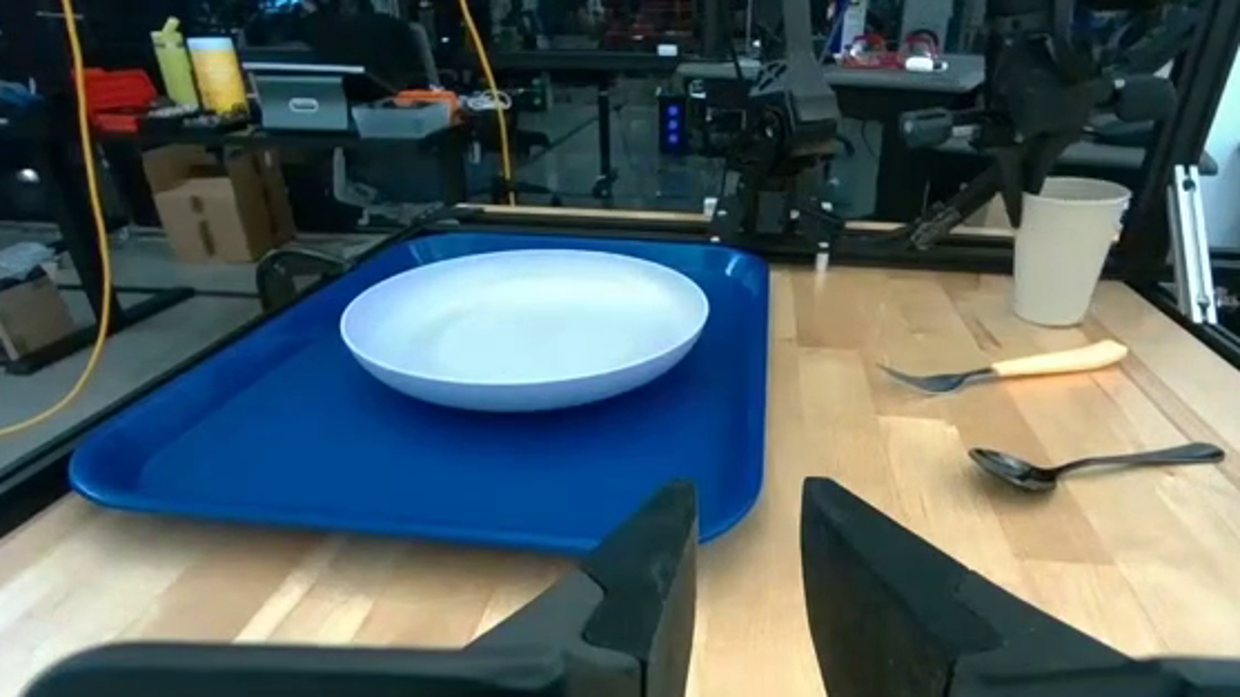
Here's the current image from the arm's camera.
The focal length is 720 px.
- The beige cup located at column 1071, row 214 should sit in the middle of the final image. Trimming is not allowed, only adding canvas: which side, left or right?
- right
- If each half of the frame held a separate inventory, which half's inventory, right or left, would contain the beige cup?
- right
